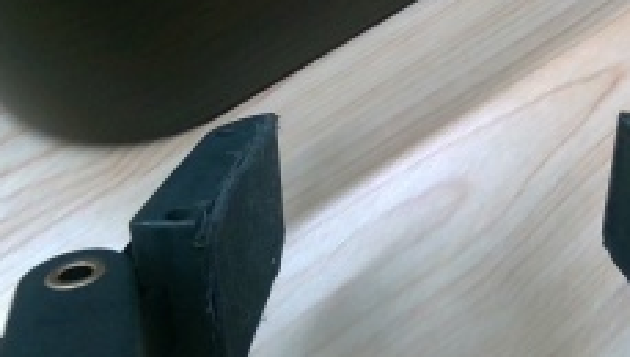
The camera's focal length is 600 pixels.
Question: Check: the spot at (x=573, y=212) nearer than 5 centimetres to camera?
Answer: No.

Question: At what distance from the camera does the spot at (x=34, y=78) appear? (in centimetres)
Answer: 12.3 centimetres.

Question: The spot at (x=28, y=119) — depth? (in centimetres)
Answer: 14.2 centimetres.

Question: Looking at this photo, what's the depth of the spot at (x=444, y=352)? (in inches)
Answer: 4.4 inches.

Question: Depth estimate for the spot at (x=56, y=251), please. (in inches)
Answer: 5.3 inches.

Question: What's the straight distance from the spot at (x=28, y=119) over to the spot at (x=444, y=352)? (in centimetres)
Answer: 10.3 centimetres.

